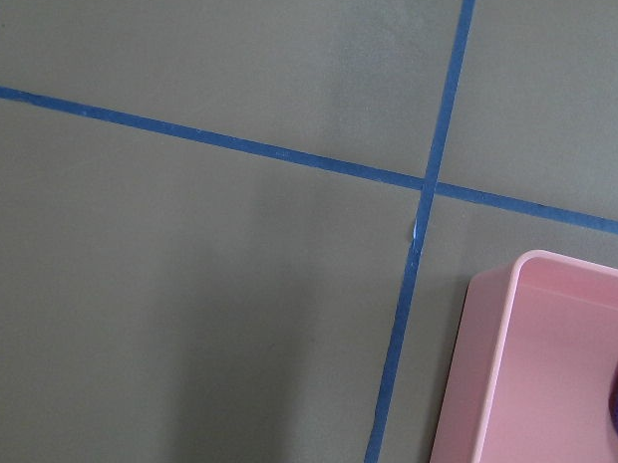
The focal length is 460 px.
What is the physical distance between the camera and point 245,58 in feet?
1.252

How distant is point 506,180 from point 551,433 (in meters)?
0.193

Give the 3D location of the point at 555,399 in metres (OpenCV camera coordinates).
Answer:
(0.184, 0.126, 0.344)

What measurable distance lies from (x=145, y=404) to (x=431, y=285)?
237 millimetres

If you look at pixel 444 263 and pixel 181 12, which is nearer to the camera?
pixel 444 263

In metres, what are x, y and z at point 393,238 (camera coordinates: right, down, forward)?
(0.066, 0.005, 0.362)

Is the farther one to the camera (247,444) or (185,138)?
(185,138)

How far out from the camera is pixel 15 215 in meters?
0.372

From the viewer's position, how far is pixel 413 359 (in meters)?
0.352

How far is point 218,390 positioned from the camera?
1.152ft

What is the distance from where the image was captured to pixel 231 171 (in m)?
0.371

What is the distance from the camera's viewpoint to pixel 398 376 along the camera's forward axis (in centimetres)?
35.1

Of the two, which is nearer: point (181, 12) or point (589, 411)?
point (589, 411)

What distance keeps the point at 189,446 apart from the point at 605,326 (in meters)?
0.327

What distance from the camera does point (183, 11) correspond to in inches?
15.26

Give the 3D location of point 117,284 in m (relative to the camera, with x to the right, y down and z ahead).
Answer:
(-0.151, 0.042, 0.362)

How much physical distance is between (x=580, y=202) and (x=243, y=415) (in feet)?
1.015

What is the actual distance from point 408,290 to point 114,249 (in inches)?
9.21

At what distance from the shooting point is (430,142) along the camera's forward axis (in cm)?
37.0

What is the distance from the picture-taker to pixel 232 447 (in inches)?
13.65

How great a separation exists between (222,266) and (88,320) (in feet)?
0.368
